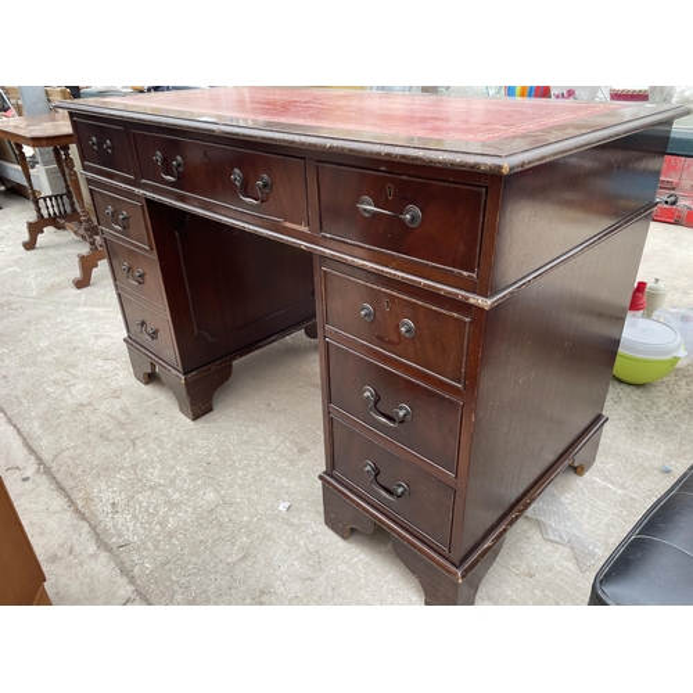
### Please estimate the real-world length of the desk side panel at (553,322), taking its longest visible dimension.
Approximately 72.4 cm.

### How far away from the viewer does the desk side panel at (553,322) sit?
Approximately 126.5 cm.

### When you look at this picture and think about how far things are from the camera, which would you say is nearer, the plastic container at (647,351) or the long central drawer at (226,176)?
The long central drawer.

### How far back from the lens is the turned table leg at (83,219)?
Approximately 299.5 cm.

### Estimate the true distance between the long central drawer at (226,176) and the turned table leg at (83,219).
Approximately 183.9 cm.

